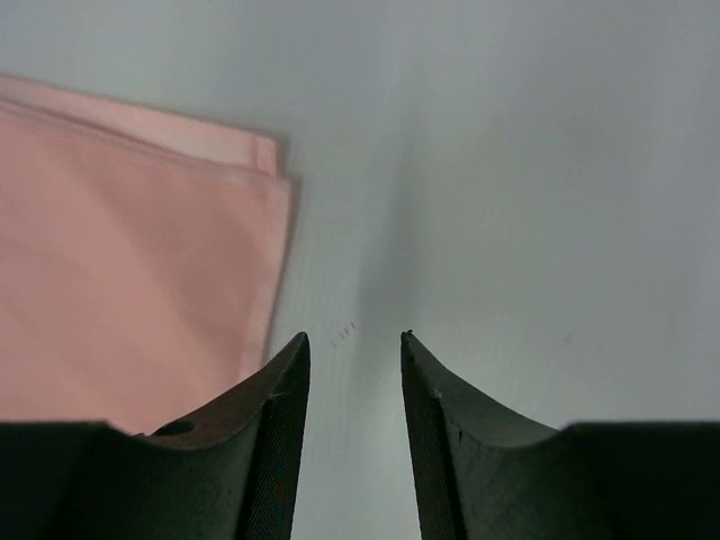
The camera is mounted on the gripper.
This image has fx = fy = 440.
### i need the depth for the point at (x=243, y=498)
~7.1 centimetres

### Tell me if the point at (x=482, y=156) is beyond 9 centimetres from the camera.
yes

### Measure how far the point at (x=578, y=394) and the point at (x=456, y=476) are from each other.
~17.1 centimetres

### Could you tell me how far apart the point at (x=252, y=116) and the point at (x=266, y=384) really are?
~12.7 centimetres

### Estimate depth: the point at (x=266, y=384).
~10.1 centimetres

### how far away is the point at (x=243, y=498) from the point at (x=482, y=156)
~17.0 centimetres

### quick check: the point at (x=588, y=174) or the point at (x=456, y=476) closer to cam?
the point at (x=456, y=476)

